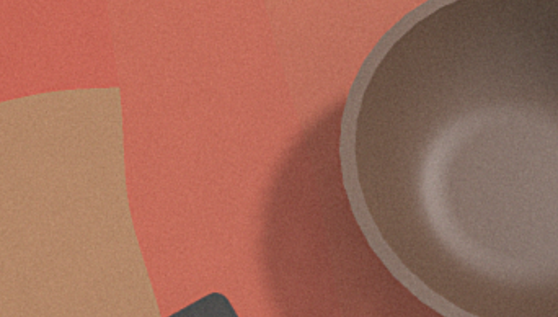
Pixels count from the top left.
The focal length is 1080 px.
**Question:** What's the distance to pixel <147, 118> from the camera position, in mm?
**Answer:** 251 millimetres

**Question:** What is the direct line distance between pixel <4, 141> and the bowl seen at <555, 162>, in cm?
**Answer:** 12.3 centimetres

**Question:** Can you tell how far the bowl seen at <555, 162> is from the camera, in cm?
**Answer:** 24.4 centimetres

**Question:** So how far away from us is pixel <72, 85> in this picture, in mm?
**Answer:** 254 millimetres

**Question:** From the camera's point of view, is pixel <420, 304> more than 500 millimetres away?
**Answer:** Nope

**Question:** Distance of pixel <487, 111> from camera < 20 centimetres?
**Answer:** Nope

